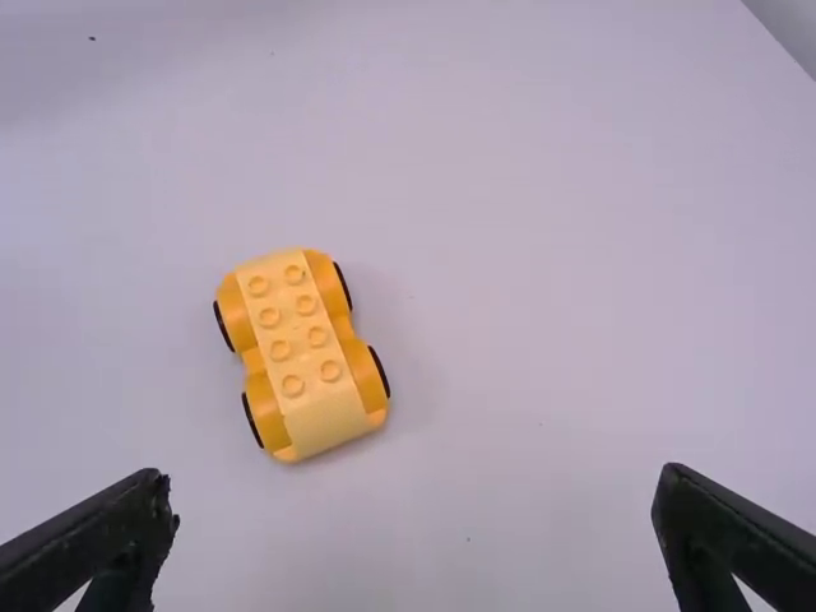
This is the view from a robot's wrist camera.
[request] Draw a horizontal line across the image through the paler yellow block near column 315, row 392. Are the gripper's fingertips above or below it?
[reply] below
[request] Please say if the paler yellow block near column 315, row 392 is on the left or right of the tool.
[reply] left
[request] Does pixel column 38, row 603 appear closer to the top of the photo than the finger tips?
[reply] no
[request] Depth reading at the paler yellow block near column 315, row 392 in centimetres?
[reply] roughly 19.9 cm
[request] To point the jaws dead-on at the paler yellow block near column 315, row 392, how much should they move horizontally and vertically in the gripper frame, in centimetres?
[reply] 3.9 cm to the left, 4.3 cm down
